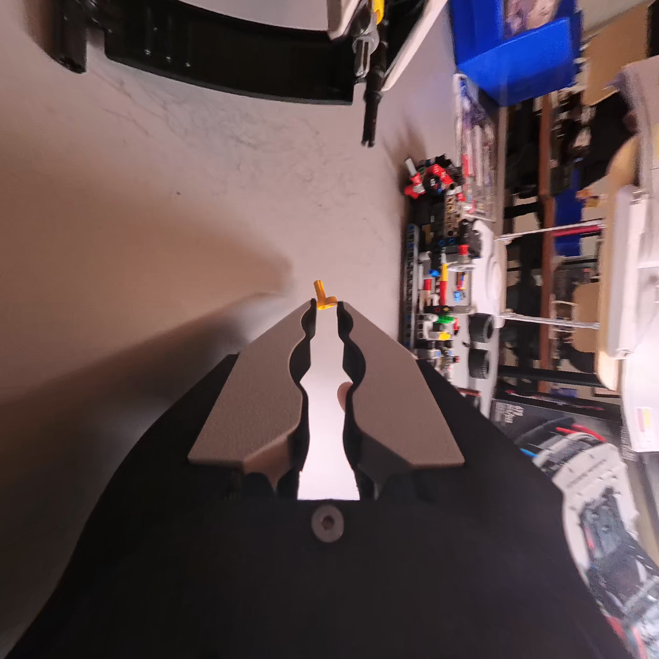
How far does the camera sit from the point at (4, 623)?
3.2 in.
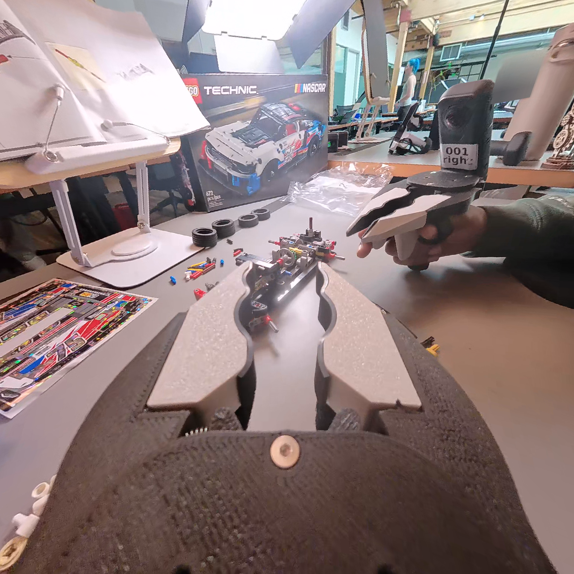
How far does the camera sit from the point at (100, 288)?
13.5 in.
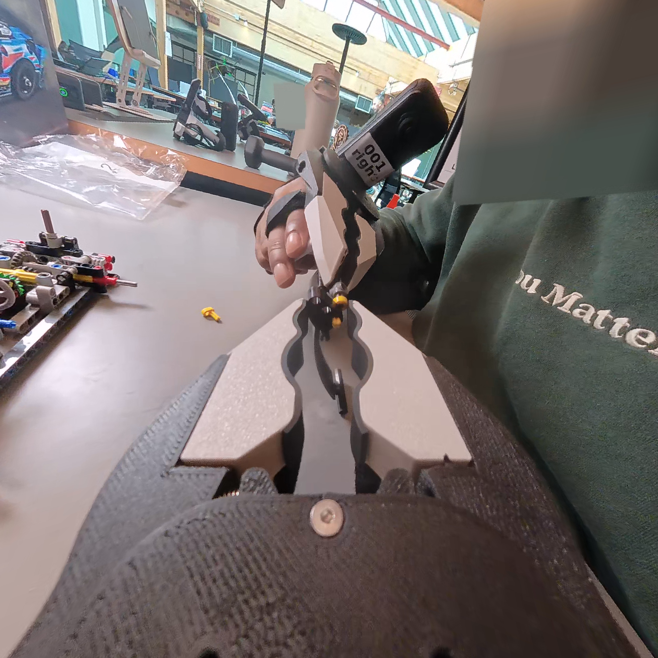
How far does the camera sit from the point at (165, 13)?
188.8 in.
